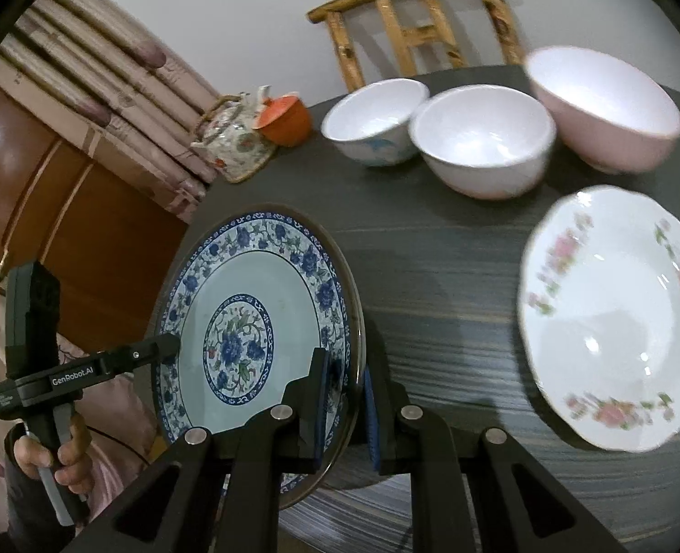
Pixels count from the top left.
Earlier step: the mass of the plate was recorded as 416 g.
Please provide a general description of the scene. A gripper is positioned at a blue-and-white flowered plate, which is tilted up at the edge of a dark table. Three bowls, a white plate with pink flowers, a floral teapot and a small orange vessel are also on the table. A hand holding a second gripper device is visible at the left, with a curtain and a wooden chair in the background.
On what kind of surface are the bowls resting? A dark, streaked tabletop
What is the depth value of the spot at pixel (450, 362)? 17.0 cm
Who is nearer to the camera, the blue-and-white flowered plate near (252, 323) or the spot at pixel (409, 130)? the blue-and-white flowered plate near (252, 323)
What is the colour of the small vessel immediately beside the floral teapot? Orange
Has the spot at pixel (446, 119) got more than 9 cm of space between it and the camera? yep
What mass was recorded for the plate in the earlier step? 416 g
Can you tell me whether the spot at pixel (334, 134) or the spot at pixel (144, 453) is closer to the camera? the spot at pixel (334, 134)
